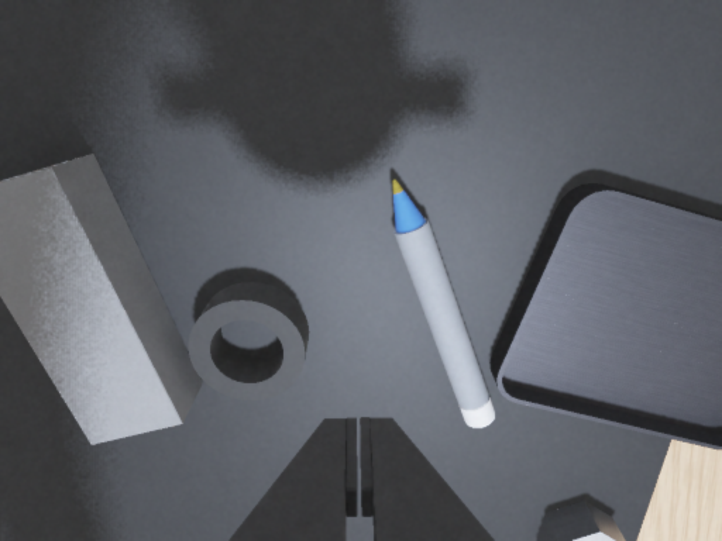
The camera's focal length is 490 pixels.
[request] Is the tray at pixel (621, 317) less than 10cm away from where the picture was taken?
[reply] no
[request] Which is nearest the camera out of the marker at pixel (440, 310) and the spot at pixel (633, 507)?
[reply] Should be the marker at pixel (440, 310).
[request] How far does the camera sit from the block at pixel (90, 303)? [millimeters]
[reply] About 193mm from the camera.
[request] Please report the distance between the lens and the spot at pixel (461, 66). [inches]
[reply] I'd estimate 7.4in.
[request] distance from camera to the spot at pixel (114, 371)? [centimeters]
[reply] Maybe 20.5cm.
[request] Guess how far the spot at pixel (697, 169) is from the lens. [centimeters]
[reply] 20.4cm, roughly.
